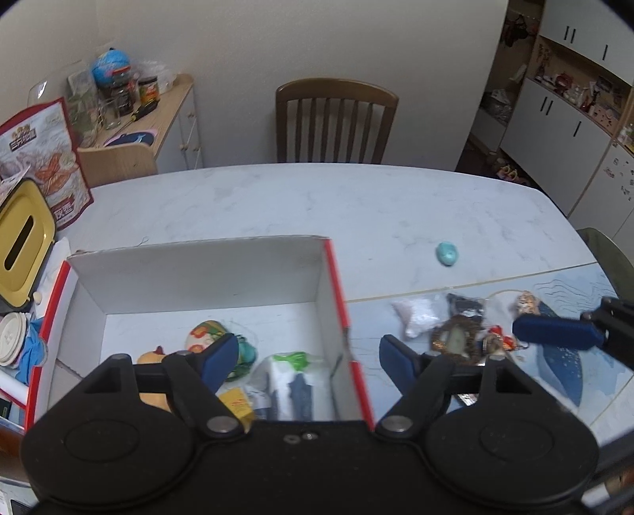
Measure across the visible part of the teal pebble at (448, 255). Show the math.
Real size ≈ 3.9 cm
Opposite edges: (437, 244), (456, 263)
Size in the image = √((456 − 437)² + (263 − 244)²) = 27 px
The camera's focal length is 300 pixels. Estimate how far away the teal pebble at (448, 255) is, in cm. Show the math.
Distance from the camera = focal length × real size ÷ size in the image = 300 × 3.9 ÷ 27 = 43.3 cm
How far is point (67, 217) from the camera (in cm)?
39.0
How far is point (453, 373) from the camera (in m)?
0.086
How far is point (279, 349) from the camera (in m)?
0.310
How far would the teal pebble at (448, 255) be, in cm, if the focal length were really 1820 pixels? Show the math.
Distance from the camera = focal length × real size ÷ size in the image = 1820 × 3.9 ÷ 27 = 262.9 cm
